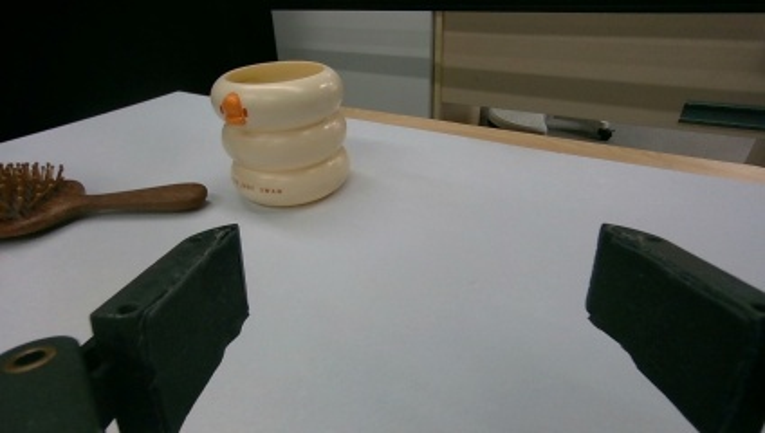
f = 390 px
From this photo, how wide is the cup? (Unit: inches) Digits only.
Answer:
3.7
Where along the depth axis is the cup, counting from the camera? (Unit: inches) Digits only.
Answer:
10.7
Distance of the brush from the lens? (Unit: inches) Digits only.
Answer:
12.2
